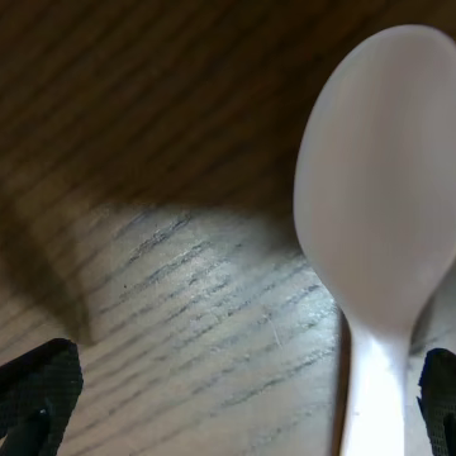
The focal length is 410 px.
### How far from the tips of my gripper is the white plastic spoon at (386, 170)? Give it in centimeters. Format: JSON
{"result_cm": 5.5}

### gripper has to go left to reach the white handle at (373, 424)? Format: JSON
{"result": false}

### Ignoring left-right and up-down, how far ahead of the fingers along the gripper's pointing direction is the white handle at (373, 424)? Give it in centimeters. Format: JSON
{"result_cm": 0.6}

